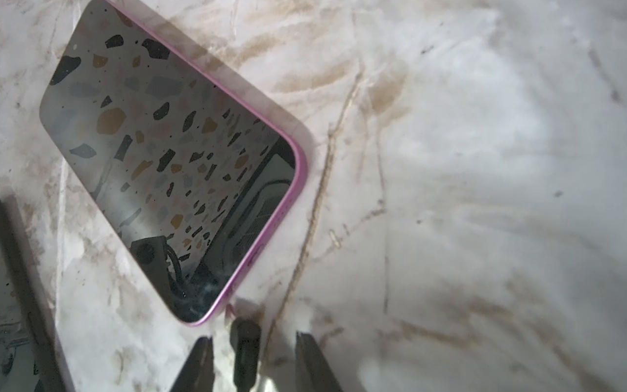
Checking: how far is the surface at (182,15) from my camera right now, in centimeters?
Approximately 13.4 centimeters.

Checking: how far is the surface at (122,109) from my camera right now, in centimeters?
Approximately 12.9 centimeters.

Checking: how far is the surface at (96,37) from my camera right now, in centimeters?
Approximately 13.8 centimeters.

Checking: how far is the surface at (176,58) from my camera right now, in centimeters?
Approximately 11.9 centimeters.

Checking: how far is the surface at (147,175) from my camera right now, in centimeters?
Approximately 12.2 centimeters.

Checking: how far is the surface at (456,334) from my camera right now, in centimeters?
Approximately 9.1 centimeters.

